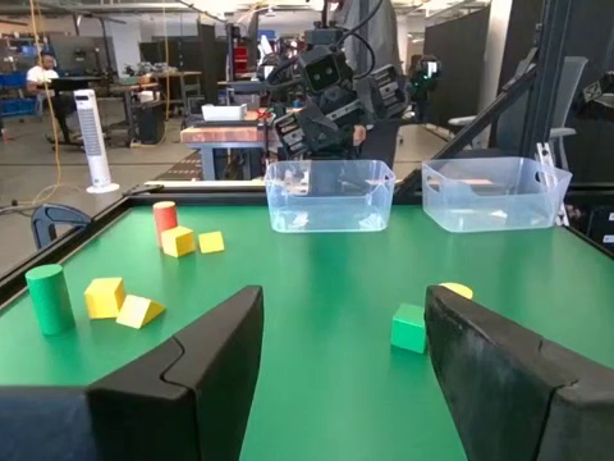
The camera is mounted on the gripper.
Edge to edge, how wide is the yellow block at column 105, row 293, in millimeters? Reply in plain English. The true width of the yellow block at column 105, row 293 is 38 mm.
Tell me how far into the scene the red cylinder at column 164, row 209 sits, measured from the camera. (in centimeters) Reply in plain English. The camera is separated from the red cylinder at column 164, row 209 by 55.9 cm.
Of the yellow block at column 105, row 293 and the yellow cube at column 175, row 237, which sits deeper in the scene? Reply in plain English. Of the two, the yellow block at column 105, row 293 and the yellow cube at column 175, row 237, the farther is the yellow cube.
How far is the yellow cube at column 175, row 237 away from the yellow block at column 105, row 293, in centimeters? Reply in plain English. Going straight from the yellow cube at column 175, row 237 to the yellow block at column 105, row 293 covers 14.4 cm.
